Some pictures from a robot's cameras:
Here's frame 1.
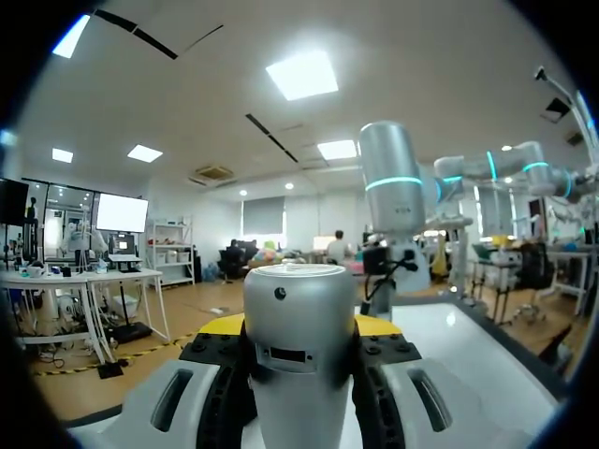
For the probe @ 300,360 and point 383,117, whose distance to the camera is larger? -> Point 383,117
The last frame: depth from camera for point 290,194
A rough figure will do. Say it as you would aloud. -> Eighteen feet
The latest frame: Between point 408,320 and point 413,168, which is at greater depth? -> Point 408,320
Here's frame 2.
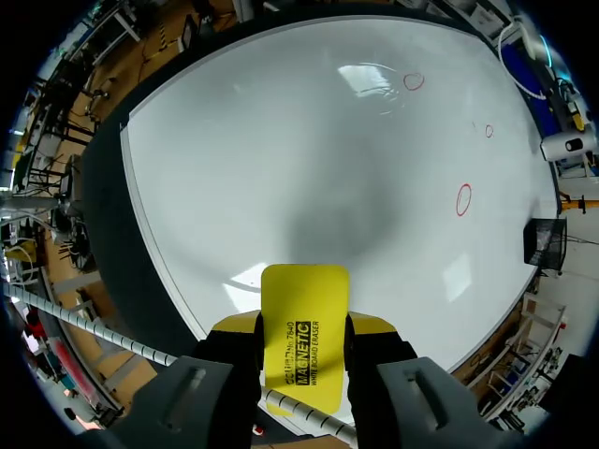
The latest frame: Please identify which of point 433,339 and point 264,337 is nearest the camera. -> Point 264,337
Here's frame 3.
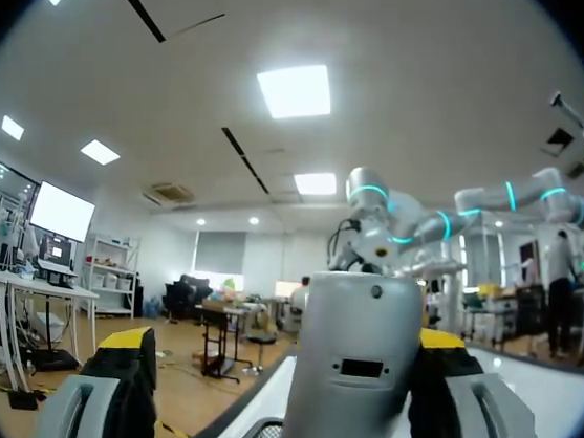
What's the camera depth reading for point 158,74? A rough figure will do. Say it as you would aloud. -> Five feet
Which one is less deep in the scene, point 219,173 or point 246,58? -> Point 246,58
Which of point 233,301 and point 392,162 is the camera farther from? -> Point 392,162
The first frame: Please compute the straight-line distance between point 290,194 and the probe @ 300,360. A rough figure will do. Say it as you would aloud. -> Eighteen feet
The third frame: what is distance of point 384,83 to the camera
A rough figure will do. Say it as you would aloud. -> Five feet
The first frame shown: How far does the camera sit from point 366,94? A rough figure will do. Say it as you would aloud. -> Six feet
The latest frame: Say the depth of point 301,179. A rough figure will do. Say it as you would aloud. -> Eleven feet
